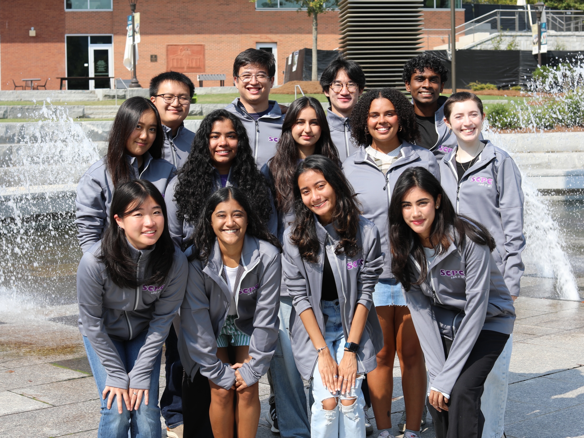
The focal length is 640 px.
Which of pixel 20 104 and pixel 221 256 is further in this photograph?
pixel 20 104

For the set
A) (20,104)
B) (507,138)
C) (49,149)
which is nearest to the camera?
(49,149)

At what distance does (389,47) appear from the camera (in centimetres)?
811

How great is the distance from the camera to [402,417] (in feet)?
13.3

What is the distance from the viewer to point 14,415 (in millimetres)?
4082

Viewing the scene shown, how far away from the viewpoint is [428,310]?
3428mm

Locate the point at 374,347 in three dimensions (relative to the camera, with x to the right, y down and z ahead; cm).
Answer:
(47, 73, 362)

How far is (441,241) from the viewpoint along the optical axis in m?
3.31

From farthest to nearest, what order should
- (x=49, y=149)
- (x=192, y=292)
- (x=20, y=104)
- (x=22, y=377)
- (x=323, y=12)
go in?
(x=323, y=12) → (x=20, y=104) → (x=49, y=149) → (x=22, y=377) → (x=192, y=292)

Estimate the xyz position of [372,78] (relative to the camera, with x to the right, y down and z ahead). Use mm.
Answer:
(1016, -1775, 8102)

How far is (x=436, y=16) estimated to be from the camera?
122ft

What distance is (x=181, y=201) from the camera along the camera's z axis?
3779 millimetres

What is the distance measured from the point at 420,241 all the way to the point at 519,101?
2087 centimetres

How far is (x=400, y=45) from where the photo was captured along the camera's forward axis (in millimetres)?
8148

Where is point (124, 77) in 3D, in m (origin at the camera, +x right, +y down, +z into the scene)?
(-9.32, -7.86, 35.53)

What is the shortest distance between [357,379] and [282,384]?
1.76 feet

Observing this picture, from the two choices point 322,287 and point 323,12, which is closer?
point 322,287

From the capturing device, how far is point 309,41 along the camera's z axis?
3634 cm

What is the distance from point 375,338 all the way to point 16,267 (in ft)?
23.8

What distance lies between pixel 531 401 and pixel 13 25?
120ft

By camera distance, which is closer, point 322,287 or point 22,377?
point 322,287

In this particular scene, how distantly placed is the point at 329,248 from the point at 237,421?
42.5 inches

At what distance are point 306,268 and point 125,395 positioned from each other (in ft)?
3.82
